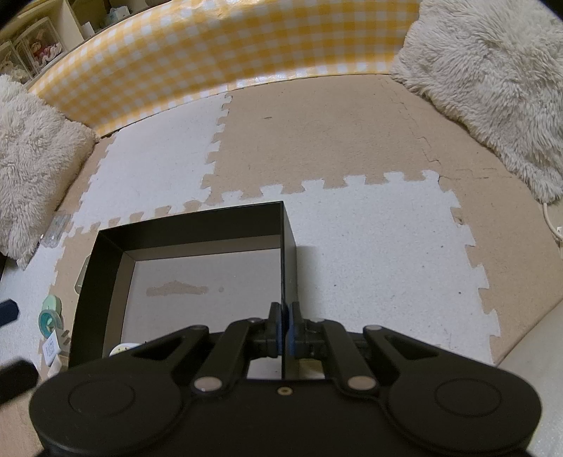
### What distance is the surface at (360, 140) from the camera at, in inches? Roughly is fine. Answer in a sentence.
The surface at (360, 140) appears at a camera distance of 12 inches.

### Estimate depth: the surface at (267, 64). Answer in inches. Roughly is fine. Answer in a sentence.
In this image, the depth of the surface at (267, 64) is roughly 16 inches.

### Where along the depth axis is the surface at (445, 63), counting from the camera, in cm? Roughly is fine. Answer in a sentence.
The camera sees the surface at (445, 63) at a depth of 25 centimetres.

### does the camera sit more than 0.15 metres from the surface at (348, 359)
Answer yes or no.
no

